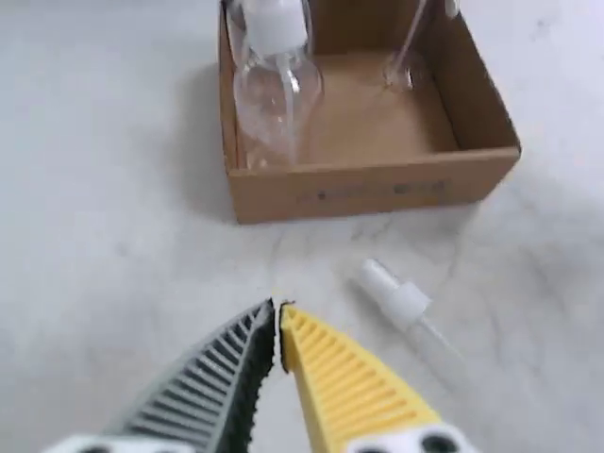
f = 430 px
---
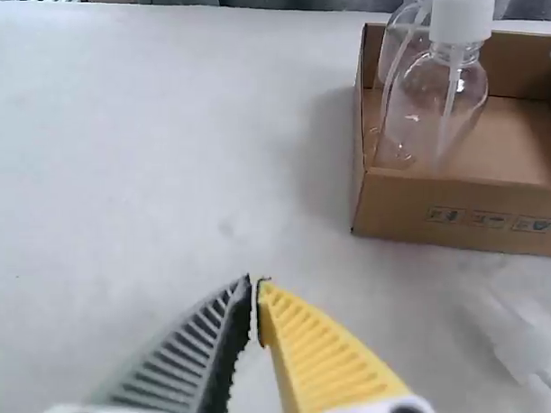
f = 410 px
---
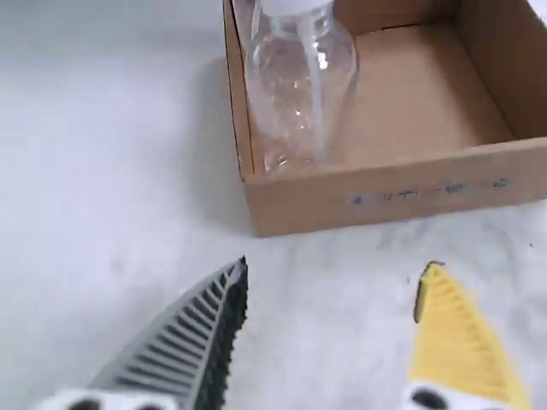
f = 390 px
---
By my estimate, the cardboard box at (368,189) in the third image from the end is 237 mm from the camera.
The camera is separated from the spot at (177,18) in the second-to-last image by 386 mm.
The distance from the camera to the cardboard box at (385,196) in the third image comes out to 194 mm.
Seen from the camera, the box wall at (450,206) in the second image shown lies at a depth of 212 mm.
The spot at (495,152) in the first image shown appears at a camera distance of 227 mm.
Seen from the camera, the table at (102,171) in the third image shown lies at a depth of 238 mm.
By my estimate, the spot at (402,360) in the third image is 172 mm from the camera.
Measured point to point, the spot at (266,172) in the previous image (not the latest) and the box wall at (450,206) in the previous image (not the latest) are 112 mm apart.
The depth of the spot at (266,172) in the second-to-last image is 263 mm.
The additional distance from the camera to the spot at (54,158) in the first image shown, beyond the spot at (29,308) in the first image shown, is 44 mm.
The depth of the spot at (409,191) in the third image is 194 mm.
